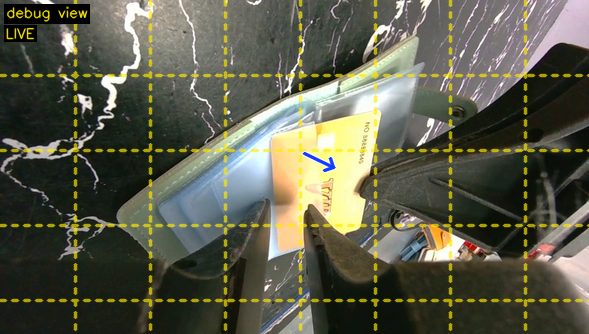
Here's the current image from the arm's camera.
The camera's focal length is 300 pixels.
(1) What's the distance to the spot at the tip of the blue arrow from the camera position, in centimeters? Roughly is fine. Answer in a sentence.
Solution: It's 15 cm away.
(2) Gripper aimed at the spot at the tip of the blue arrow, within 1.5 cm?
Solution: no
